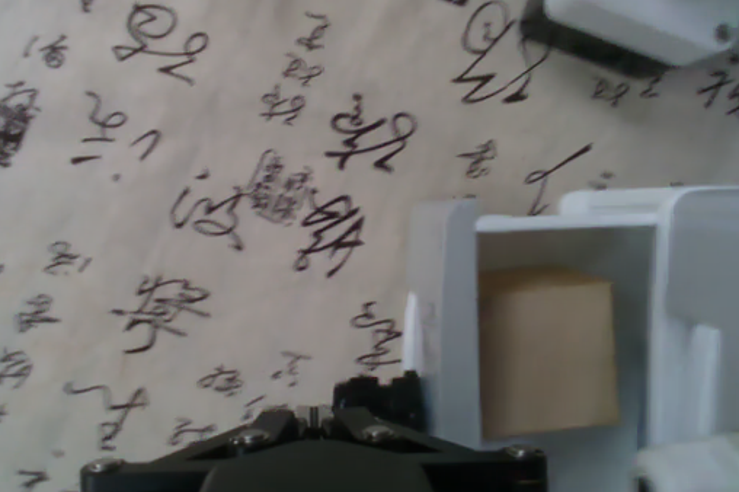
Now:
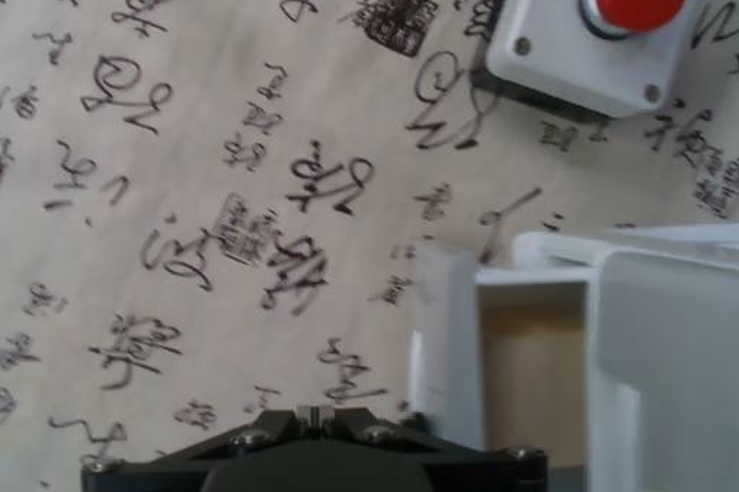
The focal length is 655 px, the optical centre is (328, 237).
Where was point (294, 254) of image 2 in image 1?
[330, 213]
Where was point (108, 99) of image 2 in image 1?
[142, 49]
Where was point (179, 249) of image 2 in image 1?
[210, 207]
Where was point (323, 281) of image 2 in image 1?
[359, 242]
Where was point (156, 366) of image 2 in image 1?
[181, 328]
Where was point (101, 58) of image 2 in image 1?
[135, 6]
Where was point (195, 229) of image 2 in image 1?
[228, 186]
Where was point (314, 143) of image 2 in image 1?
[356, 96]
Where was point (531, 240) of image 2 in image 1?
[580, 199]
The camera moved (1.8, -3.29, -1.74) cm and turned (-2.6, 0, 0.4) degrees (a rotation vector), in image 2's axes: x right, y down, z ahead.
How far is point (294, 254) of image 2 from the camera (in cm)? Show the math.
Match in image 1: (330, 213)
Lens distortion: small
Corrected for the turn = (330, 213) rotated by (2.6, 0, -0.4) degrees = (330, 183)
Parallax in y = 183 - 254 = -71 px
Pixels from centre = 183 - 237 = -54 px
Depth = (focal length * move down - pixels from centre * move ahead) / parallax = (655 * (-3.29) - (-54) * (-1.74)) / (-71) = (-2154.95 - 93.96) / (-71) = -2248.91 / (-71) = 31.7 cm
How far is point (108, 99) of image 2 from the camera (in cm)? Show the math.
Match in image 1: (142, 49)
Lens distortion: small
Corrected for the turn = (142, 49) rotated by (2.6, 0, -0.4) degrees = (138, 18)
Parallax in y = 18 - 99 = -81 px
Pixels from centre = 18 - 237 = -219 px
Depth = (focal length * move down - pixels from centre * move ahead) / parallax = (655 * (-3.29) - (-219) * (-1.74)) / (-81) = (-2154.95 - 381.06) / (-81) = -2536.01 / (-81) = 31.3 cm
